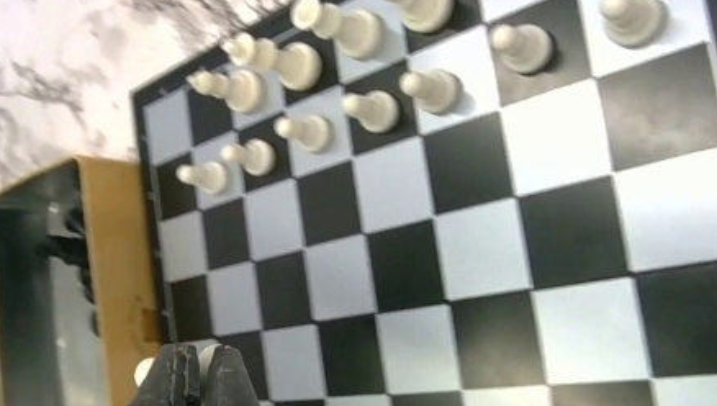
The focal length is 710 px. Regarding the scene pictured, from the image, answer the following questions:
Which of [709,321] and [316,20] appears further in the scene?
[316,20]

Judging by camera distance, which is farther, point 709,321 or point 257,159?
point 257,159

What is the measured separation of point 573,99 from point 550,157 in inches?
0.78

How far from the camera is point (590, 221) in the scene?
0.245 metres

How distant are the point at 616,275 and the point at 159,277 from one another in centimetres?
22.6

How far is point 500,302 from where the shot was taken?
0.260 meters

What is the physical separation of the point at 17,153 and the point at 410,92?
35.0 cm

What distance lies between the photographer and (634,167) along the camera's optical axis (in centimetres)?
23.9

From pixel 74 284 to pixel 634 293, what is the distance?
333mm

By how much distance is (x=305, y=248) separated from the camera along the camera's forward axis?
12.22 inches

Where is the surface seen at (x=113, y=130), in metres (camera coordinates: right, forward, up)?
(-0.150, 0.424, 0.045)

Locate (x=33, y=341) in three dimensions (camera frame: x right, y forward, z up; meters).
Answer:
(-0.207, 0.423, -0.088)

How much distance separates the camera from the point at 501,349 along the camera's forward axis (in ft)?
0.846

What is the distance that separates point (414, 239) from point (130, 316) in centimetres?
16.4

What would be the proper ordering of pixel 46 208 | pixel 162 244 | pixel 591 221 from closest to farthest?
pixel 591 221
pixel 162 244
pixel 46 208

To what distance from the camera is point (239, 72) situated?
329 mm

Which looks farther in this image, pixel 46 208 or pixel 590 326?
pixel 46 208

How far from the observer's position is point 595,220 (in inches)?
9.60

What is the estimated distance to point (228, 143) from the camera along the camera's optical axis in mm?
341

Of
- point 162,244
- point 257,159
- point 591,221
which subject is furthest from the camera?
point 162,244

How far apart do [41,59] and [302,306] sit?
11.59 inches

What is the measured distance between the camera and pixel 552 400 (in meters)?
0.246

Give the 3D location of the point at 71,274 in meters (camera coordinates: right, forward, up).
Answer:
(-0.186, 0.437, -0.045)
